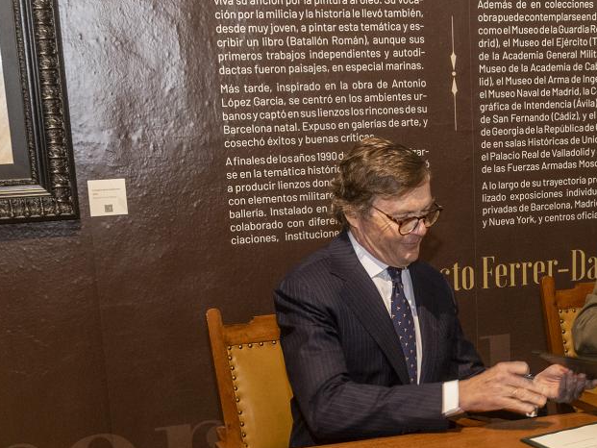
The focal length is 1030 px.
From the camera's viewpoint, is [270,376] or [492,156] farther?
[492,156]

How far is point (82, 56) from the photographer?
353cm

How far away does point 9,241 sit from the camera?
3534 mm

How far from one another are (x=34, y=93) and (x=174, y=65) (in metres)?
0.45

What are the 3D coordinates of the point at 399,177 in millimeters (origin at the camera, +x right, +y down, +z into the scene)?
(246, -112, 2510)

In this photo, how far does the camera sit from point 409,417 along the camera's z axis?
2367mm

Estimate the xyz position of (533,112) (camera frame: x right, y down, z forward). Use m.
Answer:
(0.86, -0.41, 3.77)

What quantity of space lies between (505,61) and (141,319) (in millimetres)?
1579

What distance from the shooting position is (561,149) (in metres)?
3.81

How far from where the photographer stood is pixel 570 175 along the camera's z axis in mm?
3821

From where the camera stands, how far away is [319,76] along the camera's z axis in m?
3.63

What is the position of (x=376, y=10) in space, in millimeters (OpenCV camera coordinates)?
(277, -731, 3647)

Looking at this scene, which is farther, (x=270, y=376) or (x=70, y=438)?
(x=70, y=438)

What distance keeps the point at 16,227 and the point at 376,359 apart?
1473 millimetres

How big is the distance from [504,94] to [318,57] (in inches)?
27.1

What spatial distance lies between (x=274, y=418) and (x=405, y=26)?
1505 millimetres

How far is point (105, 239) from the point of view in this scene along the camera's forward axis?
3.59 m

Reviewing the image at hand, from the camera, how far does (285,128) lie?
3623mm

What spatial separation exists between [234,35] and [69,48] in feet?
1.71

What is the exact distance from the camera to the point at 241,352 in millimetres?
2987
